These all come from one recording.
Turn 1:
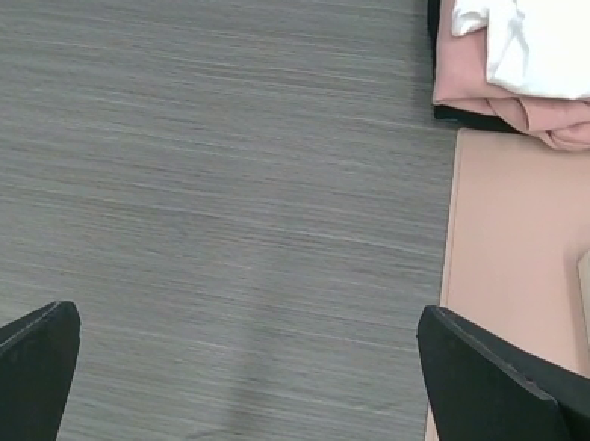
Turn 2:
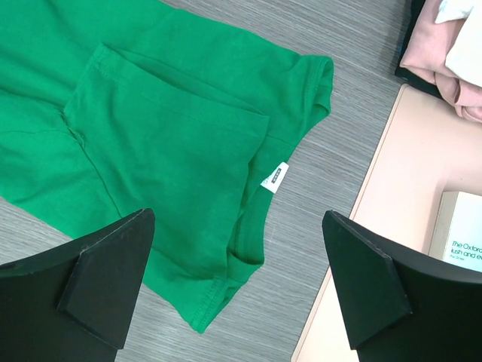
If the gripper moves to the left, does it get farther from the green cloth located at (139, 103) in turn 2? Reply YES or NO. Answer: NO
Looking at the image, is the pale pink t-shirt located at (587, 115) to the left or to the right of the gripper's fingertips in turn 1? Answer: right
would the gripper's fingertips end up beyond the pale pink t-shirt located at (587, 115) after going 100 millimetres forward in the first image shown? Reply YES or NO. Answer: NO
